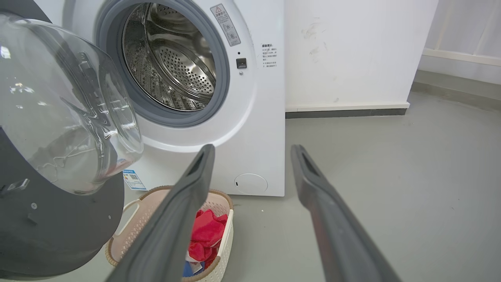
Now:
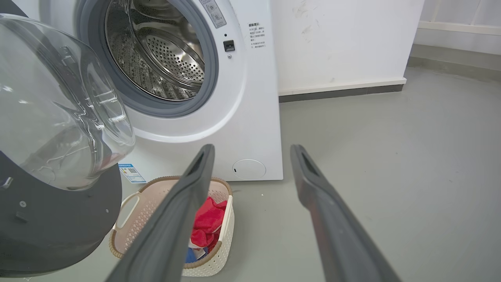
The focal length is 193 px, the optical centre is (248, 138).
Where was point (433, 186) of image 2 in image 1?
[435, 212]
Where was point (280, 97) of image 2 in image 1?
[286, 113]
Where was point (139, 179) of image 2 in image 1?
[139, 186]
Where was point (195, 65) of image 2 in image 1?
[204, 77]
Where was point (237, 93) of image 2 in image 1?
[245, 107]
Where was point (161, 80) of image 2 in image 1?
[170, 90]
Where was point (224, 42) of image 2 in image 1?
[237, 59]
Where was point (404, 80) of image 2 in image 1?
[407, 105]
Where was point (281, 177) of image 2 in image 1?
[282, 193]
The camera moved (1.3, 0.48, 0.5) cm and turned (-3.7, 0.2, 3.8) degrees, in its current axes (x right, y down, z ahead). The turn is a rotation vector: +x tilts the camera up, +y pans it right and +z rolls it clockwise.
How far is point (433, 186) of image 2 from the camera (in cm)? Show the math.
Match in image 1: (435, 212)
Lens distortion: too large to triangulate
Depth ~ 59.4 cm
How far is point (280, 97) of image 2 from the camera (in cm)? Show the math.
Match in image 1: (286, 113)
Lens distortion: small
Without the rotation = (286, 113) rotated by (3.7, -0.2, -3.8) degrees = (284, 98)
Shift in x = 284 - 280 = 4 px, too small to triangulate
Depth ~ 112.1 cm
